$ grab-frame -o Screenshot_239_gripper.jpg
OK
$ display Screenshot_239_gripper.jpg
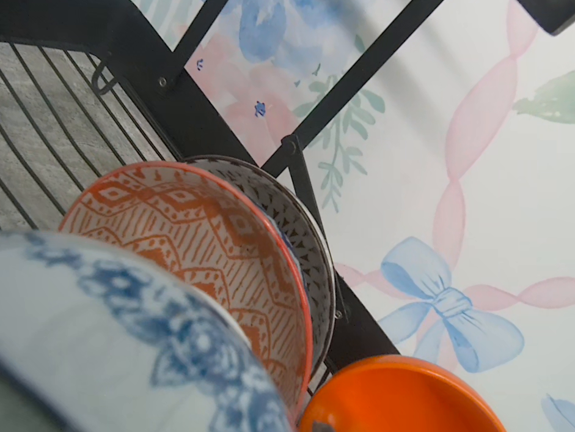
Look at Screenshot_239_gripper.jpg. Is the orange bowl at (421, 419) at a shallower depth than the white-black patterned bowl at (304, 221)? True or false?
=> False
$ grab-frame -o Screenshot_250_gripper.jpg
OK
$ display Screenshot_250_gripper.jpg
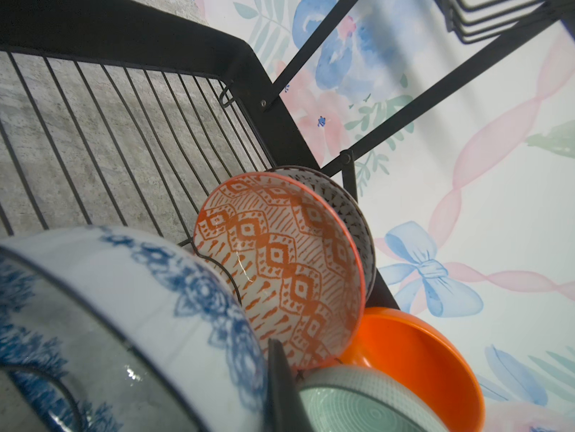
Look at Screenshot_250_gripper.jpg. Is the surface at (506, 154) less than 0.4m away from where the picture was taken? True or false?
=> True
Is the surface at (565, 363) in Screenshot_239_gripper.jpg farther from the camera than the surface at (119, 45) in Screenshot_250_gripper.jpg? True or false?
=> True
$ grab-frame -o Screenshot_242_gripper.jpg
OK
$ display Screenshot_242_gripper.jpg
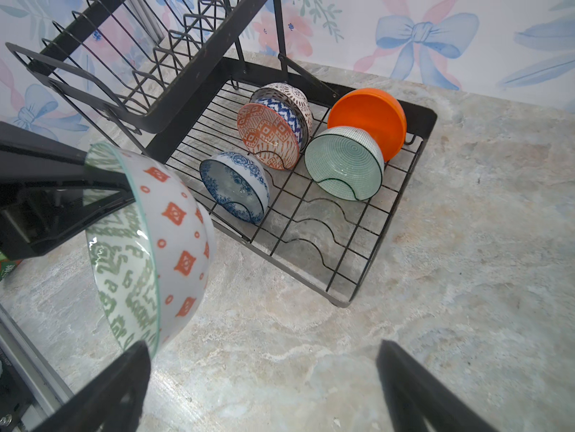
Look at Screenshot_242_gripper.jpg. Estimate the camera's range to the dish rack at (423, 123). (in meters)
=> 0.364m
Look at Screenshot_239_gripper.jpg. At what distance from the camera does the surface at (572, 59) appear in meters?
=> 0.291m
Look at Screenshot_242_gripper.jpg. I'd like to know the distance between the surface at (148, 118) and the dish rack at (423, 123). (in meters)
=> 0.356m
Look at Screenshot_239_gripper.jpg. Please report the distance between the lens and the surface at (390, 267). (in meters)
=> 0.382m
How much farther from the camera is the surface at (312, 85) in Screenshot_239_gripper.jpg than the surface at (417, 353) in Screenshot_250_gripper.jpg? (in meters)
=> 0.152m
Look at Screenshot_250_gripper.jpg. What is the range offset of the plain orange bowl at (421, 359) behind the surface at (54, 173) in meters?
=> 0.060m
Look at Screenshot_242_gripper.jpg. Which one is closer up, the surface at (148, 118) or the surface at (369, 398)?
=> The surface at (148, 118)
